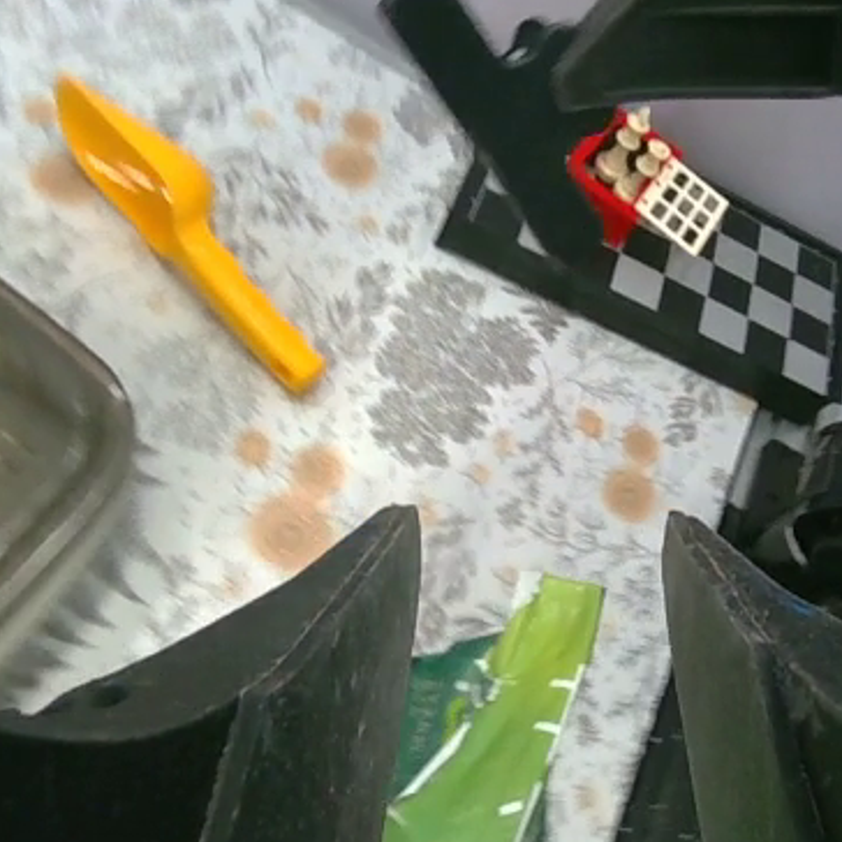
**Question:** If the yellow handle is the target, is a leftward correction in the camera view the wrong move?
a. no
b. yes
**Answer:** a.

**Question:** To tow the yellow handle toward the nearer side edge of the picture, do you pull it right?
a. yes
b. no
**Answer:** b.

